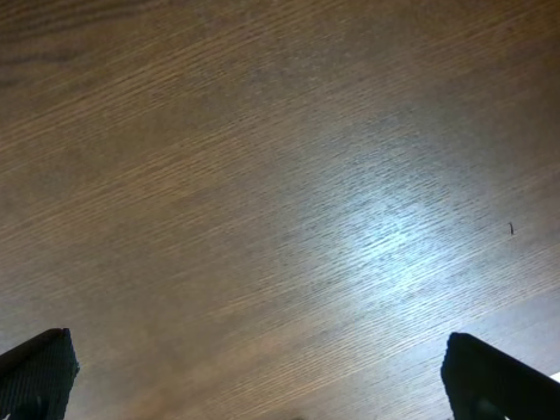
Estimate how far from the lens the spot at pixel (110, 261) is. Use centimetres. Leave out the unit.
24.8

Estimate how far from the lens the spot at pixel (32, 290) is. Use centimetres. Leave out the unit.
24.5

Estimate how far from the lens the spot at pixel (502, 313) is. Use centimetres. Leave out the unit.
31.4

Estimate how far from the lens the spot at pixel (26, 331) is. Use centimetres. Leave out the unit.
25.4

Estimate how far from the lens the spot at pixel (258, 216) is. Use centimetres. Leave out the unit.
25.4

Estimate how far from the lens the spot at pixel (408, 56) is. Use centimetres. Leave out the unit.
23.6

